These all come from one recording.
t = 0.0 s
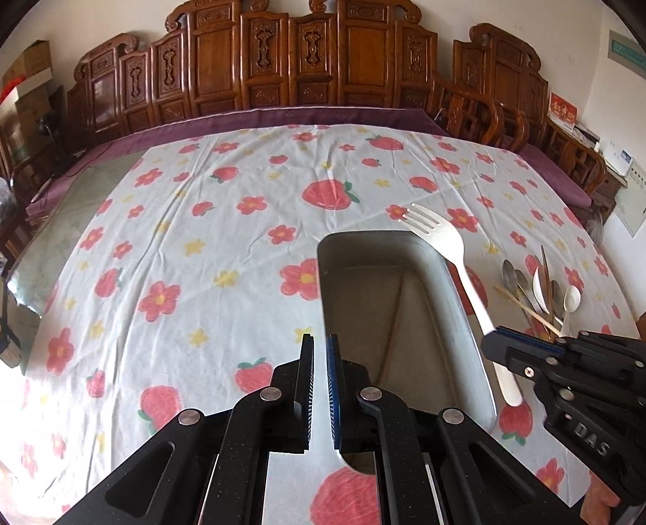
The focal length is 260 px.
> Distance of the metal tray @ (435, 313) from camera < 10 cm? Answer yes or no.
no
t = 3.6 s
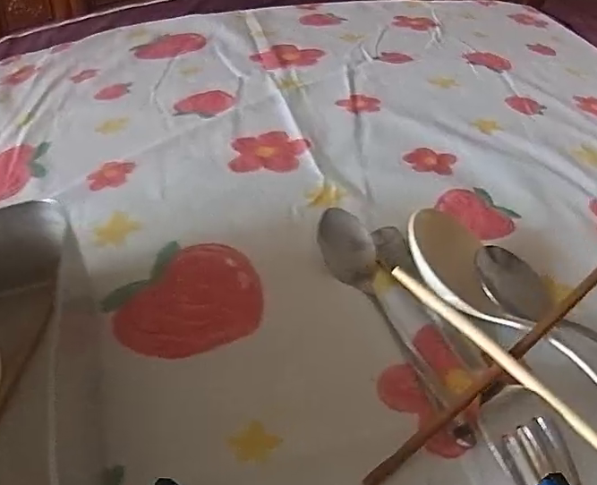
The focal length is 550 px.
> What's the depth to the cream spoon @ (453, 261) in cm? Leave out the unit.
25.5
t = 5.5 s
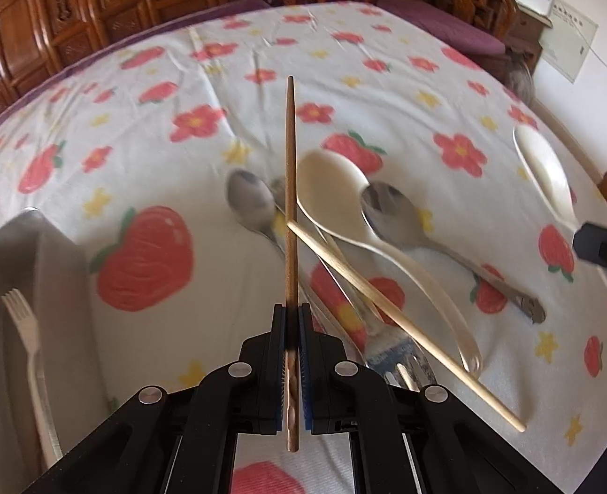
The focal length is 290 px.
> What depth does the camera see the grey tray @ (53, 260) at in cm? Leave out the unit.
12.5
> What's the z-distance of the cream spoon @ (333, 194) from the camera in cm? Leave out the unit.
17.2
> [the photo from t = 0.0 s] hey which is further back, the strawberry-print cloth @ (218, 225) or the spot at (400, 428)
strawberry-print cloth @ (218, 225)
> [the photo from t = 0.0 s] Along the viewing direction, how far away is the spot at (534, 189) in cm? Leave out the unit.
47.4
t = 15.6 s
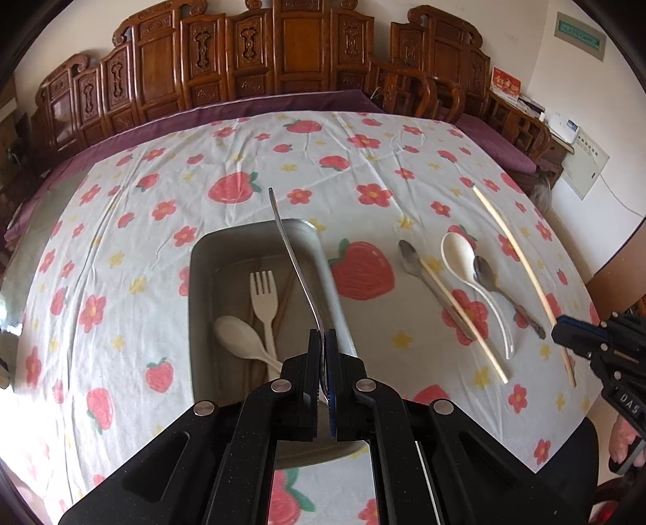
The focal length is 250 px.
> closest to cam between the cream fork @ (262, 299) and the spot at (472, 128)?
cream fork @ (262, 299)
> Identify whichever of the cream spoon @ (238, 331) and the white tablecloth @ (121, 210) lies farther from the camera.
white tablecloth
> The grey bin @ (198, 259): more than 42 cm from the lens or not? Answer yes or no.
no
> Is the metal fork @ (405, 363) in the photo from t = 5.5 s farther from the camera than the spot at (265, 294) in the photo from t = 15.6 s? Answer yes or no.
no
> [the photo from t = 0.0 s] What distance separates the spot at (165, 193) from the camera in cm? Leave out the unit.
39.8
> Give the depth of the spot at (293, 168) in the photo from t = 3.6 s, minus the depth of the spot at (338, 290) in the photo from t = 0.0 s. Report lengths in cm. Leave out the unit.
8.5
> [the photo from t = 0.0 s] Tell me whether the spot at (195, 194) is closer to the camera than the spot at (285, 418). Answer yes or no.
no
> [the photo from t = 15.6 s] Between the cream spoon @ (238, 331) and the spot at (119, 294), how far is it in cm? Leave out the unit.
18.2
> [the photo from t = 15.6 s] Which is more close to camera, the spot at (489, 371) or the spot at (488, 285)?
spot at (489, 371)
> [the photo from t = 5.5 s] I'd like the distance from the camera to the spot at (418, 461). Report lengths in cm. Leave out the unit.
5.6
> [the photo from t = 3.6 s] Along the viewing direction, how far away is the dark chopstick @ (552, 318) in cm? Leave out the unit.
24.0
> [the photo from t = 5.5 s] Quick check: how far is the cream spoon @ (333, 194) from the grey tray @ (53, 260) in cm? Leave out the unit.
17.9
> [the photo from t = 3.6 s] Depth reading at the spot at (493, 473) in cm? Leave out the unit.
19.2
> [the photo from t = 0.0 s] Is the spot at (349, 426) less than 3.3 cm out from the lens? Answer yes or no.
no
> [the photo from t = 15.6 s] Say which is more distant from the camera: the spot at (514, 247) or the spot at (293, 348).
spot at (514, 247)
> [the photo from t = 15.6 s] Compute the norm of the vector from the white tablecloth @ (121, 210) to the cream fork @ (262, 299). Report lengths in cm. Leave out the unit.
32.8
